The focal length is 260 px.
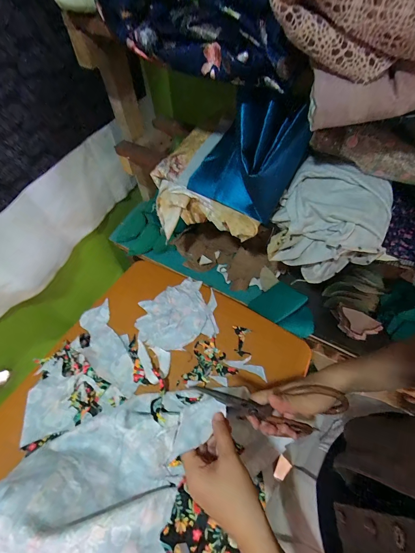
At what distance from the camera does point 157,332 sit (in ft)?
1.842

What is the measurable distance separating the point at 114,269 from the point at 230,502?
34.01 inches

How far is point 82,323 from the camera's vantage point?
58.2 cm

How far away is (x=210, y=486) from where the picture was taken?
267mm

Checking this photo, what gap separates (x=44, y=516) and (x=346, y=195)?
650mm

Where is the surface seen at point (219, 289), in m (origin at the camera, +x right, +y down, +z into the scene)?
(0.034, 0.037, 0.740)

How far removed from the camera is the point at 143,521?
1.256ft

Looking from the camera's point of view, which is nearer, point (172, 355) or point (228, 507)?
point (228, 507)

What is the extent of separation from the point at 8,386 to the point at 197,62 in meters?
0.971

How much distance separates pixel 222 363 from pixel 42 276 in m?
0.542

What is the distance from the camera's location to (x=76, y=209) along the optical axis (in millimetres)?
758

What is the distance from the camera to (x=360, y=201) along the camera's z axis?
0.419 metres

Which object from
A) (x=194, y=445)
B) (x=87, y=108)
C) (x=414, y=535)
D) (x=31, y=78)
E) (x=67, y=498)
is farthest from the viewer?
(x=87, y=108)

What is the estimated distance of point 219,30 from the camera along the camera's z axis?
331 millimetres

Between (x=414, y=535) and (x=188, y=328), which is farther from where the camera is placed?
(x=188, y=328)

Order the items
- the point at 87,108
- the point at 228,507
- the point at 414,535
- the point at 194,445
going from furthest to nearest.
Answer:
1. the point at 87,108
2. the point at 194,445
3. the point at 228,507
4. the point at 414,535

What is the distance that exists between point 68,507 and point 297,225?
0.563m

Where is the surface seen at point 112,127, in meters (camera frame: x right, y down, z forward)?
(-0.252, -0.394, 0.691)

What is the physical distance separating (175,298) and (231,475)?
378mm

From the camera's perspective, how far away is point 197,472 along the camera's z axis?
10.82 inches

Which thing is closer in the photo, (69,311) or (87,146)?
(87,146)

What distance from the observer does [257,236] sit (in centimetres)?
74.6

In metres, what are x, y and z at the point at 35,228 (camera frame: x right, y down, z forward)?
(-0.432, -0.121, 0.656)
